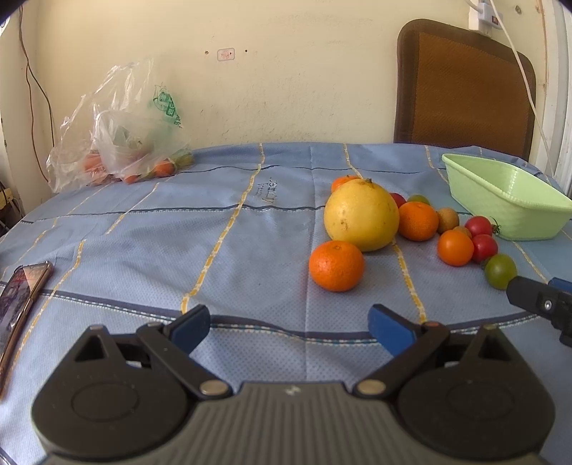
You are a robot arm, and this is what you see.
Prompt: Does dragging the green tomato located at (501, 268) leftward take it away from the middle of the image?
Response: No.

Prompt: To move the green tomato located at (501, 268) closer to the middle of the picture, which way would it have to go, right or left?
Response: Left.

